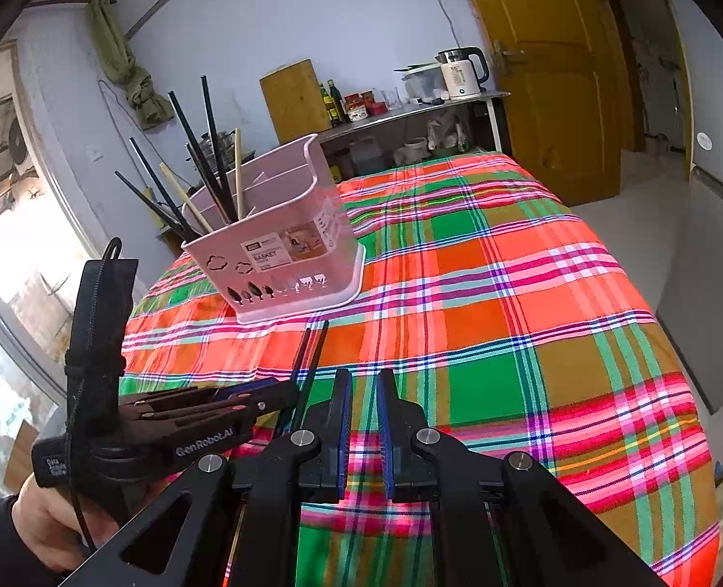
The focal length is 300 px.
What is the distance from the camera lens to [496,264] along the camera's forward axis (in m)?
0.233

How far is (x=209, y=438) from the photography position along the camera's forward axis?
0.111 metres

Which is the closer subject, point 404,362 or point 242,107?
point 404,362

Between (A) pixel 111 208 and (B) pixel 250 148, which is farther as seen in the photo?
(B) pixel 250 148

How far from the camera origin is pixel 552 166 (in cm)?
125.9

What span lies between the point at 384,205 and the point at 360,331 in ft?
0.646

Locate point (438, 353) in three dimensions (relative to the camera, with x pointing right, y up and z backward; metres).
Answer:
(0.052, -0.040, -0.193)

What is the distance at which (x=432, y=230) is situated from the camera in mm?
303

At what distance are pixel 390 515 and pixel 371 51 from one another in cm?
177.8

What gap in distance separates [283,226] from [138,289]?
1.415m

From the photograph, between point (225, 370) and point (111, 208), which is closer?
point (225, 370)

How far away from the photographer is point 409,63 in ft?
4.090

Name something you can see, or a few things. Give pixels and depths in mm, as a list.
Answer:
- plaid cloth (509, 318): 188 mm
- wooden board (293, 99): 1332 mm
- kettle (461, 75): 944 mm
- yellow door (549, 99): 1030 mm

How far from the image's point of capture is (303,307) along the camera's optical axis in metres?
0.282

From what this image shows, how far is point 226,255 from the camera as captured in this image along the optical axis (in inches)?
9.85

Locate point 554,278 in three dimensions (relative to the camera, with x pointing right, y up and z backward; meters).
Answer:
(0.147, 0.013, -0.195)

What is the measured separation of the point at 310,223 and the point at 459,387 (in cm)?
15.9

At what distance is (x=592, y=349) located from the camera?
0.142 meters
